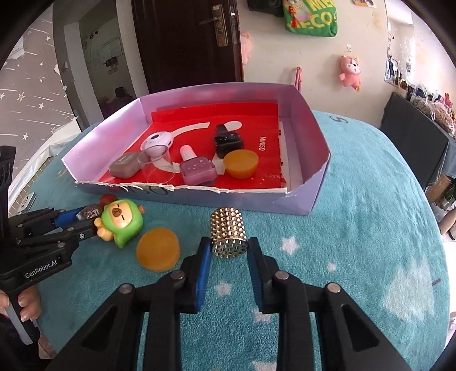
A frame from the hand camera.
width (the studded gold cylinder at [227, 223]): 2.3 centimetres.
the studded gold cylinder at [227, 223] longest dimension: 3.7 centimetres.
range the studded gold cylinder at [227, 223] to the orange puck at [157, 249]: 5.7 centimetres.
farther one between the lilac box at [304, 151] and the orange puck at [157, 249]: The lilac box.
